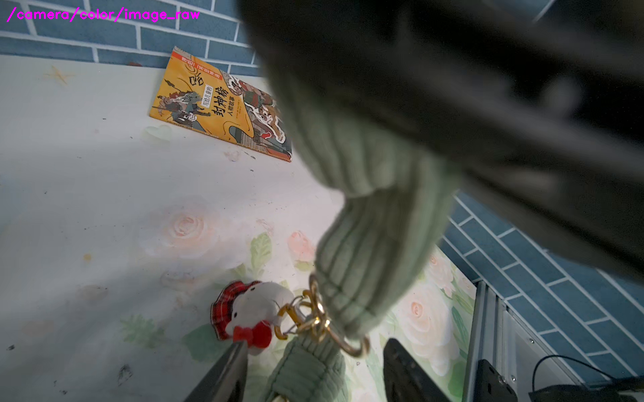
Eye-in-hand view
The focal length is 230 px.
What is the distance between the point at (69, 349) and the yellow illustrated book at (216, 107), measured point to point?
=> About 34.5 cm.
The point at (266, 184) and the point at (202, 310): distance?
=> About 19.5 cm.
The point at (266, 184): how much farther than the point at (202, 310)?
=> About 13.7 cm.
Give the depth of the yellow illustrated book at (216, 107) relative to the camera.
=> About 38.8 cm.
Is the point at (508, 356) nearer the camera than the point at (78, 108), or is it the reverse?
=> The point at (78, 108).
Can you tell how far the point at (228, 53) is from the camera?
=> About 49.3 cm.
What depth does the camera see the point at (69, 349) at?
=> About 16.9 cm.
